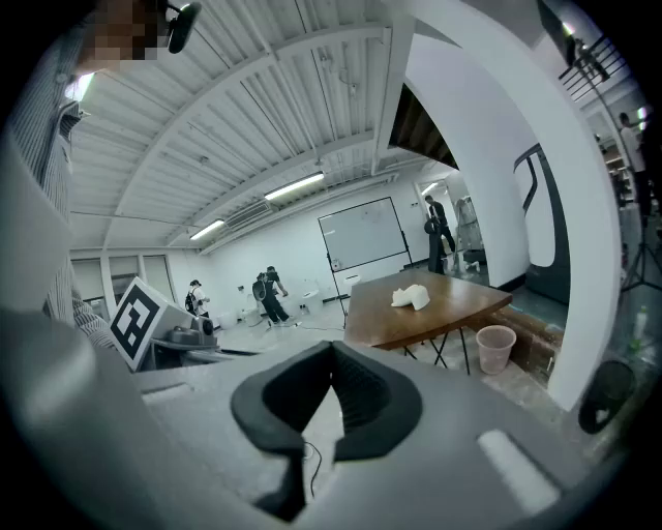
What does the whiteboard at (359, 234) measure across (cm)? 118 centimeters
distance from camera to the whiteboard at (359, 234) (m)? 2.35 meters
